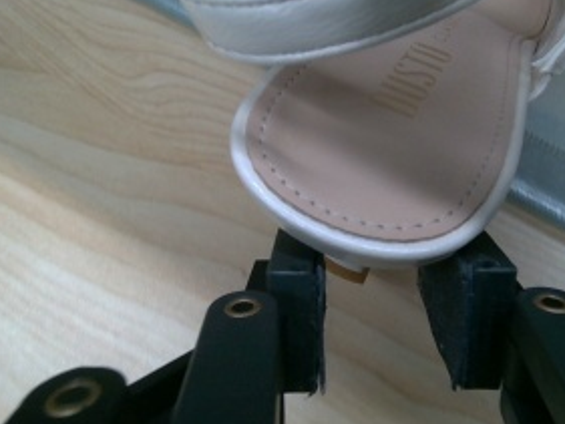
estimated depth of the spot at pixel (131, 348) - 16 cm
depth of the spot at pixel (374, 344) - 15 cm
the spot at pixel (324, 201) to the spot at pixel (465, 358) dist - 4 cm
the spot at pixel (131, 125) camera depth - 18 cm
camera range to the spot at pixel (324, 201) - 8 cm
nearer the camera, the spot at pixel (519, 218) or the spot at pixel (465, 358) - the spot at pixel (465, 358)
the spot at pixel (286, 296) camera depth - 8 cm
